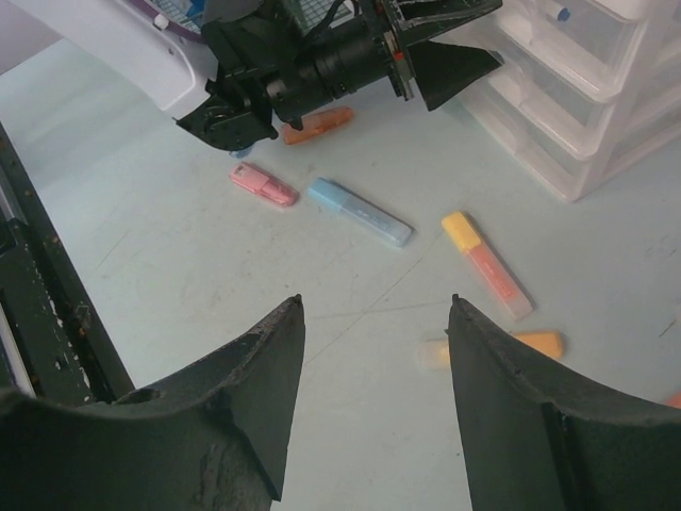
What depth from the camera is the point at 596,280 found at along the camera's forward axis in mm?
383

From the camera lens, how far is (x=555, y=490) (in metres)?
0.060

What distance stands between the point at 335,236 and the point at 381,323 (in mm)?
104

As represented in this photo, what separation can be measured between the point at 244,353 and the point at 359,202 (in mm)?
374

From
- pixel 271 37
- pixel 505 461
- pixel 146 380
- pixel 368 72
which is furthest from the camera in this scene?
pixel 146 380

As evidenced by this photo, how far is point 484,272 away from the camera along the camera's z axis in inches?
15.68

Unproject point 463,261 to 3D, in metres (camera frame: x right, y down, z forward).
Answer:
(0.115, 0.005, 0.421)

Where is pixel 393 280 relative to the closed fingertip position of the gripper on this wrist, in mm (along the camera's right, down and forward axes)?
(38, 7, 279)

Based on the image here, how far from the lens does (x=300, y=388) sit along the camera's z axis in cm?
40.4

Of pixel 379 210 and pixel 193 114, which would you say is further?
pixel 379 210

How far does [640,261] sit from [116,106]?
2.132ft

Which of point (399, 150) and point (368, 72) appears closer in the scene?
point (368, 72)

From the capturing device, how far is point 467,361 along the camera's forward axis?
0.373 ft

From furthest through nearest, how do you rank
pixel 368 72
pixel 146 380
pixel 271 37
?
pixel 146 380
pixel 368 72
pixel 271 37

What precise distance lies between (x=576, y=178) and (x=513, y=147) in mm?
78

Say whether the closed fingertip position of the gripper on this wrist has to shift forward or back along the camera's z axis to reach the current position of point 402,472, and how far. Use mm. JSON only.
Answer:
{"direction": "forward", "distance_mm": 205}

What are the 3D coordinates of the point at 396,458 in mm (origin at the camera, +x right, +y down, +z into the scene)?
(44, 161, 360)

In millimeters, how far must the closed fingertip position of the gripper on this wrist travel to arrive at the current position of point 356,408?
260

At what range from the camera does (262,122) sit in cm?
42.6

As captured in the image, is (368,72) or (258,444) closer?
(258,444)

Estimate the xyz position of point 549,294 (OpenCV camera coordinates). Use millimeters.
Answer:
(183, 34, 388)

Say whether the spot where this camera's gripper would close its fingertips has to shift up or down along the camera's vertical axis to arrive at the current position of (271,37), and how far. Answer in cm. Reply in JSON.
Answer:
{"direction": "up", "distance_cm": 18.4}

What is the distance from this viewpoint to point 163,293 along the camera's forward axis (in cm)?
48.3

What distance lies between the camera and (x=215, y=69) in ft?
1.317

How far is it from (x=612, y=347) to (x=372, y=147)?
0.308 m

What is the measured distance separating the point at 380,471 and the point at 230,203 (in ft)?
1.031

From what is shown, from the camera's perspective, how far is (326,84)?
1.312 feet
